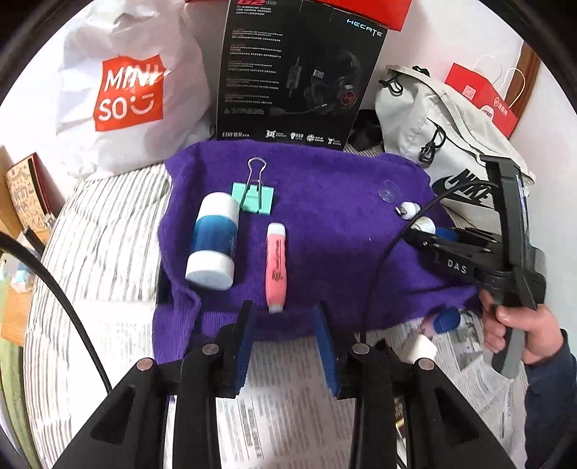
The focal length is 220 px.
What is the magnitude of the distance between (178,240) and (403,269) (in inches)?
8.52

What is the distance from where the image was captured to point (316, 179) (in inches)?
10.45

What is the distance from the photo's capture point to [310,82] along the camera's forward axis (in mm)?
234

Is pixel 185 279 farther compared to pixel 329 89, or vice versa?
pixel 329 89

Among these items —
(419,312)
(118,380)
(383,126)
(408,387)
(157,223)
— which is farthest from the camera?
(383,126)

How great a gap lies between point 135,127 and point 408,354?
343 mm

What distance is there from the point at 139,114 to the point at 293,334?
25.3 centimetres

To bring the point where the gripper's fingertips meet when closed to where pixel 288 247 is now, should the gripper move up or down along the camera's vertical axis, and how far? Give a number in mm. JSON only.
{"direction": "up", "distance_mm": 37}

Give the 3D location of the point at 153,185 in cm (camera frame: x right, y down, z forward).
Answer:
(-15.9, -7.9, 22.6)

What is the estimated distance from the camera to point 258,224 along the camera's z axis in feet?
0.689

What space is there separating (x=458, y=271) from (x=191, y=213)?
0.783 feet

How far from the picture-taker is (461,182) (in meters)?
0.262

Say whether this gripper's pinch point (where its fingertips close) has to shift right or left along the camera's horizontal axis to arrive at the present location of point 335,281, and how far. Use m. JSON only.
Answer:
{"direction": "right", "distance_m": 0.044}

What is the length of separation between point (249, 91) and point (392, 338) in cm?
32.7

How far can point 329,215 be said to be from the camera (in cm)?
23.5

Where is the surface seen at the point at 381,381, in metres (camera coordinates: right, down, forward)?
(0.031, 0.043, 0.058)

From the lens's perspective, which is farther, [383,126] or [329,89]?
[383,126]

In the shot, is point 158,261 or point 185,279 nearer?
point 185,279

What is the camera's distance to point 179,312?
0.375 ft

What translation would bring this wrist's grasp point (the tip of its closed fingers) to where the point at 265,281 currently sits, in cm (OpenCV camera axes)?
(-1.5, -1.1, 3.8)

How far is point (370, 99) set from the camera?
13.40 inches

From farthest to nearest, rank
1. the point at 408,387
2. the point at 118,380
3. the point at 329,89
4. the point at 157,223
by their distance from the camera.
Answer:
the point at 329,89, the point at 157,223, the point at 118,380, the point at 408,387

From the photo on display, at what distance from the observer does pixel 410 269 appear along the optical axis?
0.214m

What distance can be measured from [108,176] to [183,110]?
0.139 metres

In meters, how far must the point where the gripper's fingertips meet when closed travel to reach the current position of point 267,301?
0.032

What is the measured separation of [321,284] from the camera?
0.609ft

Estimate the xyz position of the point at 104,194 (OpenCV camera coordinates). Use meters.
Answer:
(-0.227, -0.070, 0.204)
